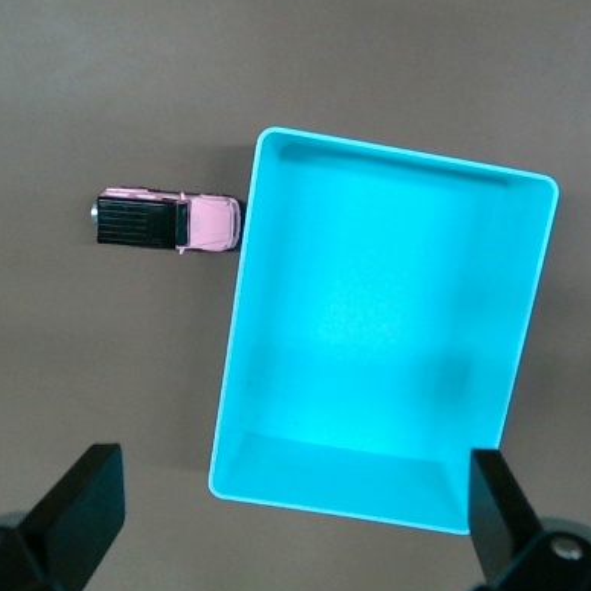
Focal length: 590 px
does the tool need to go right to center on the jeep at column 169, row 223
no
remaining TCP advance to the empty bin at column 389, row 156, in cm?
34 cm more.
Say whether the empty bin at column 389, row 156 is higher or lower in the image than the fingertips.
In the image, the empty bin at column 389, row 156 appears higher than the fingertips.
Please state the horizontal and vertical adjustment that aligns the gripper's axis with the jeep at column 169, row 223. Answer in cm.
It's 12 cm left and 4 cm up in the gripper's frame.
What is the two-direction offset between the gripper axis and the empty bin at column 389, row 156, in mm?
It's 54 mm right and 96 mm up.
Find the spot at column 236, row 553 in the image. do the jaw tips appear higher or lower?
The jaw tips are higher in the image.
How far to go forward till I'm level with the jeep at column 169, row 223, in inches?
I'd say 12 in.
